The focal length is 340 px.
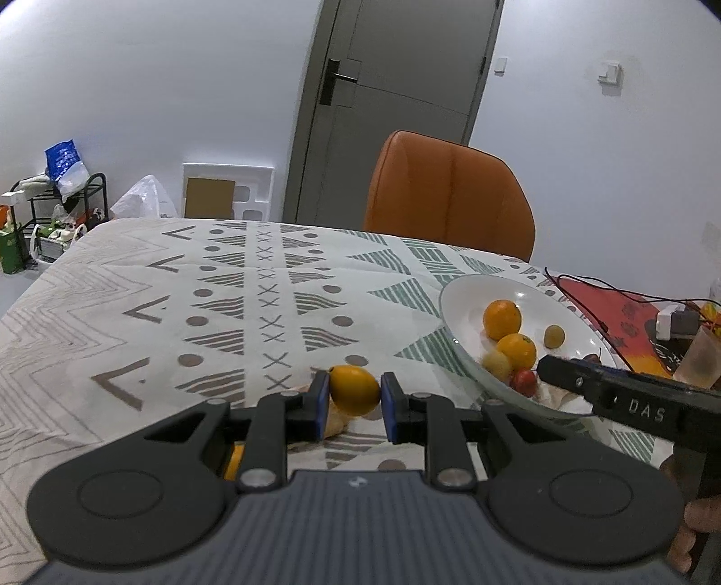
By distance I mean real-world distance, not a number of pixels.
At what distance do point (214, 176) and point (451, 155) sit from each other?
116.4 centimetres

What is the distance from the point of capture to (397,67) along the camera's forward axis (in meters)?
1.307

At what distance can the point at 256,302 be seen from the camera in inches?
11.40

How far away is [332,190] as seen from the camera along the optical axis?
63.19 inches

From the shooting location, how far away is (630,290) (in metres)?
0.732

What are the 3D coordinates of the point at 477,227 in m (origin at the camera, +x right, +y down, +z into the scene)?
(0.296, -0.180, 0.780)

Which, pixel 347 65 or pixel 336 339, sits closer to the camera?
pixel 336 339

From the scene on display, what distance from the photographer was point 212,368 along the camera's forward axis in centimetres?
21.3

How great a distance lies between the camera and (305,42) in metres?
1.173

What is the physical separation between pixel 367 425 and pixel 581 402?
19.9cm

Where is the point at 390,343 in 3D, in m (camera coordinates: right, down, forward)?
(0.028, 0.036, 0.282)

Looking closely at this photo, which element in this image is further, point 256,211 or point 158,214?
point 256,211

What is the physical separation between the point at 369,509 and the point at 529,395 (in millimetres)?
243

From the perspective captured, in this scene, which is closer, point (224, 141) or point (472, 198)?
point (472, 198)

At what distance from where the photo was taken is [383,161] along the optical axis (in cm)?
63.2

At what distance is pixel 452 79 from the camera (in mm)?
1371

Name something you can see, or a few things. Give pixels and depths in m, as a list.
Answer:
- small yellow-orange fruit (355, 389): 0.134 m
- white plate (455, 297): 0.319 m
- orange chair (446, 194): 0.742 m

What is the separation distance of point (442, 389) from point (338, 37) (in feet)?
5.200
